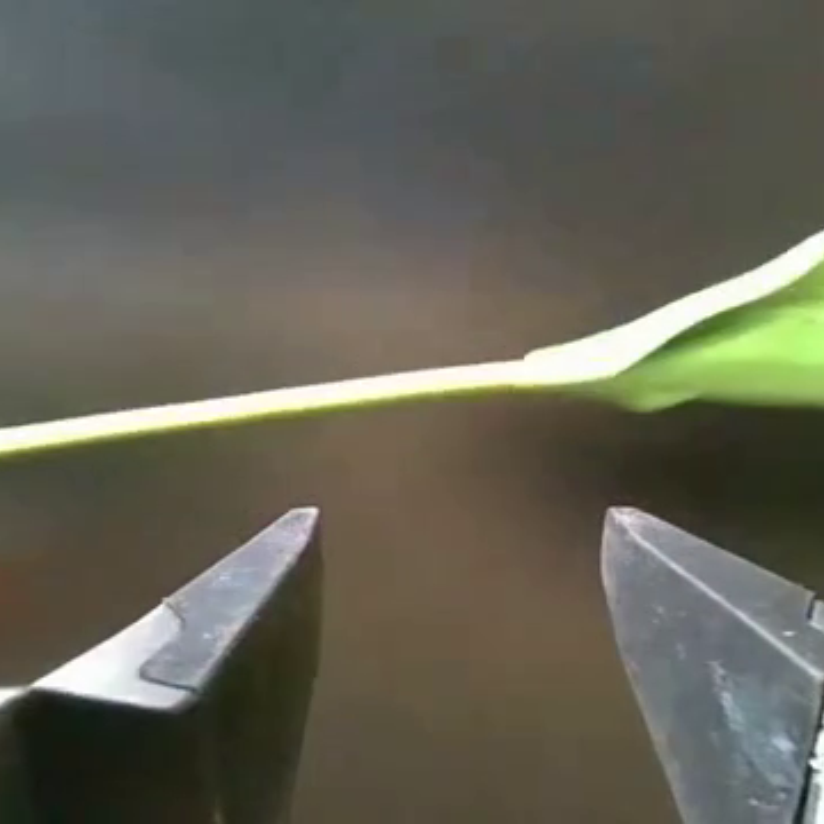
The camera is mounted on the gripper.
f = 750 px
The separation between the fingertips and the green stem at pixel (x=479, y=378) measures six centimetres.
